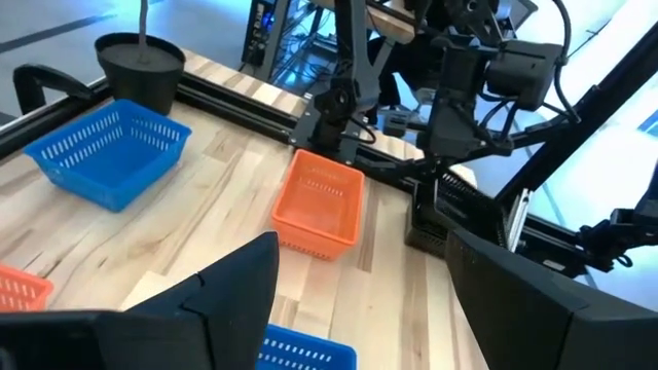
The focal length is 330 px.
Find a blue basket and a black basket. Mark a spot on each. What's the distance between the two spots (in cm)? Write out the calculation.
Blue basket: pixel (104, 157), depth ≈ 45.5 cm
Black basket: pixel (458, 200), depth ≈ 63.8 cm
Gap in the image plane ≈ 55.9 cm
Depth gap = 63.8 - 45.5 = 18.3 cm
Distance = sqrt(gap in the image plane^2 + depth gap^2) = sqrt(55.9^2 + 18.3^2) = 58.8 cm
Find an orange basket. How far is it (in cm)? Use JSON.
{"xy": [26, 289], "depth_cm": 28.3}
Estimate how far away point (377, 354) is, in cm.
39.7
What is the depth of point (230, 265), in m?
0.079
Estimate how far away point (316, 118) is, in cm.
67.6
